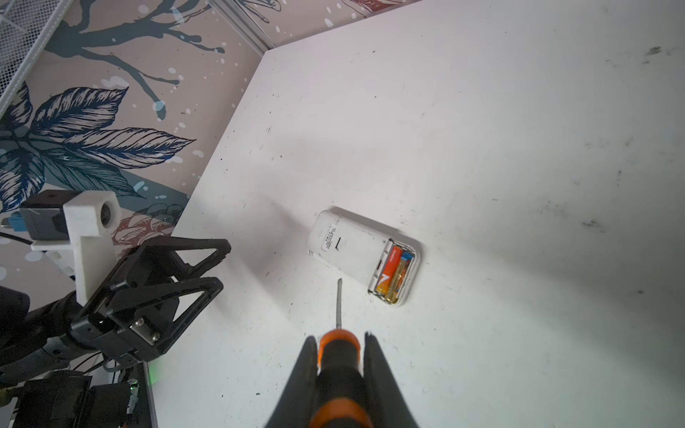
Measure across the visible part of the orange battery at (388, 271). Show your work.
True span ≈ 4.2 cm
Edge pixels: (380, 293), (398, 247)
Span in the image = sqrt((398 - 380)^2 + (293 - 247)^2) = 49 px
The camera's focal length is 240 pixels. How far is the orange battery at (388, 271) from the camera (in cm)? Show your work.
Depth = focal length * true span / span in the image = 240 * 4.2 / 49 = 20.6 cm
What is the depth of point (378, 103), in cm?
31.6
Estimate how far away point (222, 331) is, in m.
0.353
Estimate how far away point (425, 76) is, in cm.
28.5
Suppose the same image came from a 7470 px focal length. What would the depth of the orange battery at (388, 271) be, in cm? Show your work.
Depth = focal length * true span / span in the image = 7470 * 4.2 / 49 = 640.3 cm
